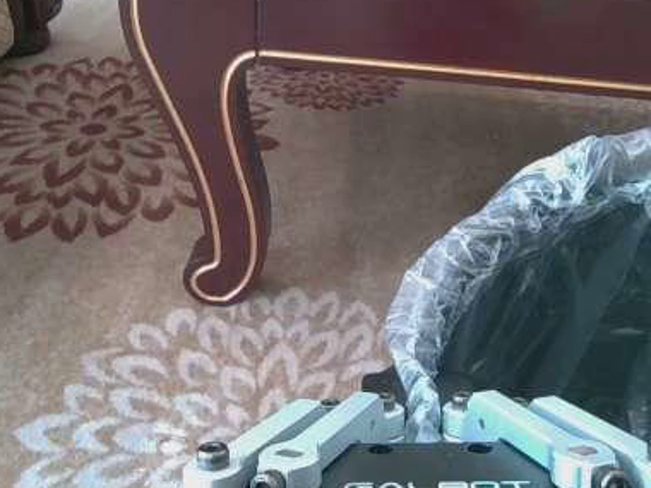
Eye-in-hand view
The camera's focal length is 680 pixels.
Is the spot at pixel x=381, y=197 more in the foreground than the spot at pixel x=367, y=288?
no
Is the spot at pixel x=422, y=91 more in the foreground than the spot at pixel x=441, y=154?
no
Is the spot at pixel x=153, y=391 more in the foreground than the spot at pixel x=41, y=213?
yes
